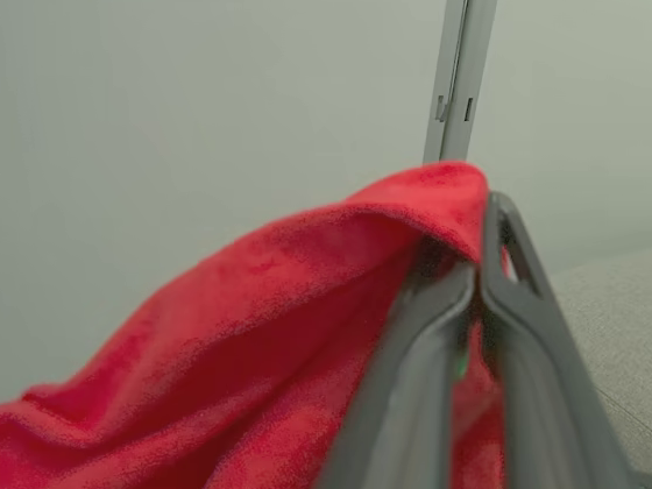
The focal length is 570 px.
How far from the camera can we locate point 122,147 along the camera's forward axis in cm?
61.1

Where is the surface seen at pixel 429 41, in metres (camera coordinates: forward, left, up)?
(0.704, -0.130, 0.261)

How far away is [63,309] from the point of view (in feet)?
2.172

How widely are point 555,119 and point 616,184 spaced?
25.2 centimetres

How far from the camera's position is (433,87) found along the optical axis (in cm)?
73.9

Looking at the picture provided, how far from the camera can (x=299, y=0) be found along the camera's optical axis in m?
0.613

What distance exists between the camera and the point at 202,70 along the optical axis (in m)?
0.607

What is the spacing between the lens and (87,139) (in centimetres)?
59.4

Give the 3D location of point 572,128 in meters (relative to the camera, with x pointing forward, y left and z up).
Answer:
(0.887, -0.411, 0.193)

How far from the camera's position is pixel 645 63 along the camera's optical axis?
35.20 inches

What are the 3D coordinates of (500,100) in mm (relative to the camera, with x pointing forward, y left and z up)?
(796, -254, 211)

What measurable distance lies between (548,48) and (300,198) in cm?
43.7

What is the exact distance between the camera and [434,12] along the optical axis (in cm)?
69.0

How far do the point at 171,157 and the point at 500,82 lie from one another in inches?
17.85

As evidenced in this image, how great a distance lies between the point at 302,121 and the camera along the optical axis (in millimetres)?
680
